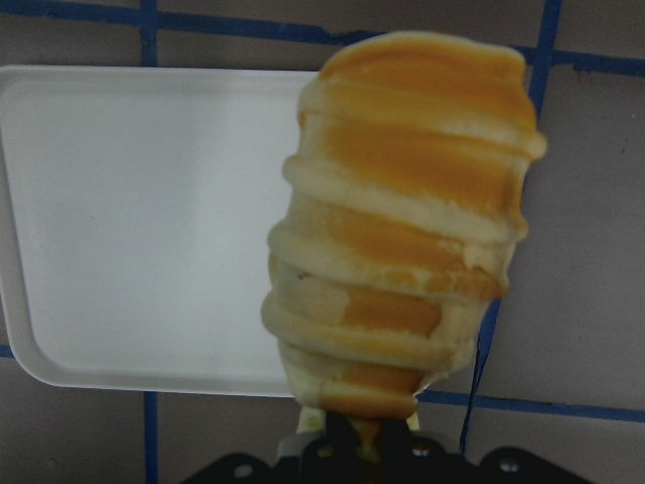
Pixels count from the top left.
Out of point (91, 110) and point (21, 420), which is closer in?
point (91, 110)
Out of point (300, 390) and point (536, 205), which is closer in?
point (300, 390)
Out of point (370, 322) and point (600, 304), which is closer in?
point (370, 322)
Tell me how far into the scene point (118, 346) sits, measured from the camera. Measure in cm.
It's 33.9 centimetres away.
How much is the distance from point (370, 322) to point (300, 390) (cm)?
Somewhere around 2.4 centimetres.
Point (21, 420) to point (118, 346), how far (cm)?
It comes to 11.0 centimetres.
